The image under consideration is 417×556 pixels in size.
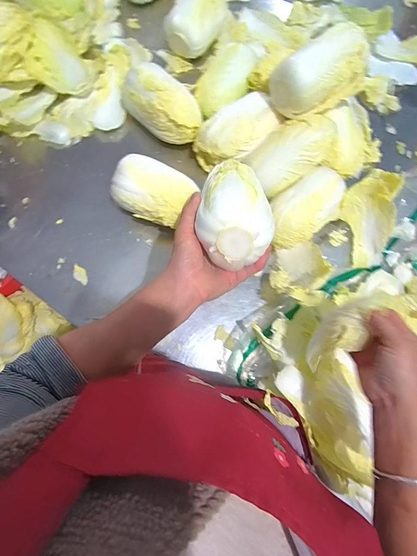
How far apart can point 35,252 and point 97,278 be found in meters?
0.13

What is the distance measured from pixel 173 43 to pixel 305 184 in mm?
459

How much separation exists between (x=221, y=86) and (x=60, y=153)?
0.35 m

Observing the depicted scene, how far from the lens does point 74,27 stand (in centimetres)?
67.6

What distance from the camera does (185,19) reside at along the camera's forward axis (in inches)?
25.96

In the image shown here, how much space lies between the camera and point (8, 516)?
13.7cm

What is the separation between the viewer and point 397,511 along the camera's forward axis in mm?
282

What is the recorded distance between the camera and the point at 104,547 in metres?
0.14

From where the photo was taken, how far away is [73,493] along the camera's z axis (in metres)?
0.16

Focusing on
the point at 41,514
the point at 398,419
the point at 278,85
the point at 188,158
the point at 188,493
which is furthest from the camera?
the point at 188,158

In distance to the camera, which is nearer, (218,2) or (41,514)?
(41,514)

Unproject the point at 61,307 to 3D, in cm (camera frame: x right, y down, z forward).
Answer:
(-26.8, 5.5, 56.9)

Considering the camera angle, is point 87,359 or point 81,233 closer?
point 87,359

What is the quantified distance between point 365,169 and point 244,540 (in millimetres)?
703

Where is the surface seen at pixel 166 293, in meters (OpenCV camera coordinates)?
(-0.045, 0.016, 0.332)

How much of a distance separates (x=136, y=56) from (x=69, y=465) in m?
0.80

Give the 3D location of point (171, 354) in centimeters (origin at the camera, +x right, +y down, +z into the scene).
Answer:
(-6.5, 13.5, 54.7)

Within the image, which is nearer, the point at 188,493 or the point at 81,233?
the point at 188,493

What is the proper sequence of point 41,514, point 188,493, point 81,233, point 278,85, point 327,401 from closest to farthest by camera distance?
point 41,514 → point 188,493 → point 327,401 → point 278,85 → point 81,233

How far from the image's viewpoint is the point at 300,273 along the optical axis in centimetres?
56.8

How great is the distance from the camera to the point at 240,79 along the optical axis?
2.045 ft

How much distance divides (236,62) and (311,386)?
606 millimetres

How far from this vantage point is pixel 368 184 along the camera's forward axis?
546mm
